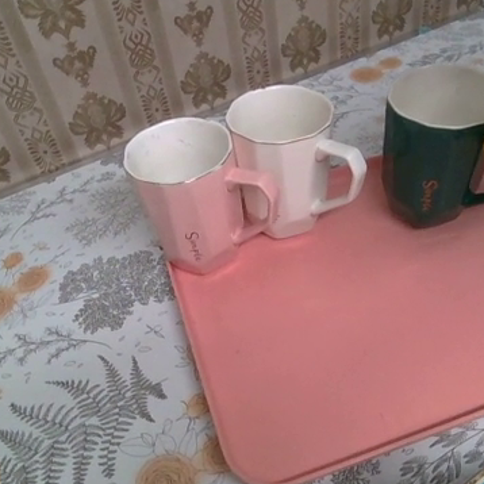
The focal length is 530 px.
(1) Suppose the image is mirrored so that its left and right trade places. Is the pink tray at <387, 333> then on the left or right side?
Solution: Left
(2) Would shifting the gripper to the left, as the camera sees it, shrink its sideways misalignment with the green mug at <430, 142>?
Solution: No
